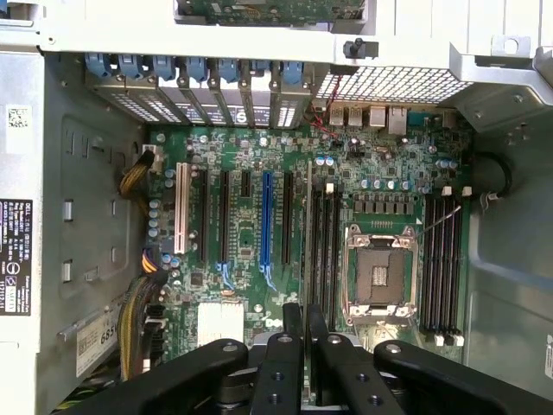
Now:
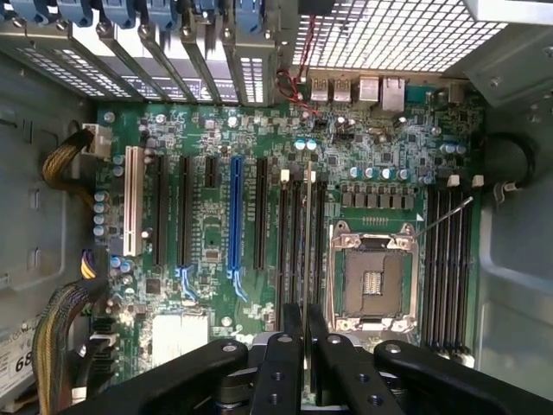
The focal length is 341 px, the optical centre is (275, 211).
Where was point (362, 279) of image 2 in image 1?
[371, 273]
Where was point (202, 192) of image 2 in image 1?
[238, 200]
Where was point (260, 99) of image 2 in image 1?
[288, 124]
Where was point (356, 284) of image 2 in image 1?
[366, 276]
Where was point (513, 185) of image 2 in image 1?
[495, 195]
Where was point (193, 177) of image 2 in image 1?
[230, 188]
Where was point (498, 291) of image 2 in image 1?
[484, 283]
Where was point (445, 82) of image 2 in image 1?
[440, 110]
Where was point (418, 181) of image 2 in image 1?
[418, 190]
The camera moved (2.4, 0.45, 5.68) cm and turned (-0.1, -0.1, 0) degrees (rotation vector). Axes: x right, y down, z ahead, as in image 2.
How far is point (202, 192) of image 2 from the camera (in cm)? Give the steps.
Same point in image 1: (238, 200)
Lens distortion: small
Corrected for the turn = (238, 200) rotated by (0.1, 0.1, 0) degrees = (239, 199)
Shift in x = 239 − 202 = 37 px
Pixels from centre = 239 − 275 = -36 px
Depth = (focal length × move right − pixels from centre × move ahead) ÷ shift = (341 × 2.4 − (-36) × 5.68) ÷ 37 = (818.4 − (-204.48)) ÷ 37 = 1022.88 ÷ 37 = 27.6 cm
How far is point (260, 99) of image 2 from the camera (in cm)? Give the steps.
Same point in image 1: (288, 124)
Lens distortion: small
Corrected for the turn = (288, 124) rotated by (0.1, 0.1, 0) degrees = (289, 123)
Shift in x = 289 − 260 = 29 px
Pixels from centre = 289 − 275 = 14 px
Depth = (focal length × move right − pixels from centre × move ahead) ÷ shift = (341 × 2.4 − 14 × 5.68) ÷ 29 = (818.4 − 79.52) ÷ 29 = 738.88 ÷ 29 = 25.5 cm
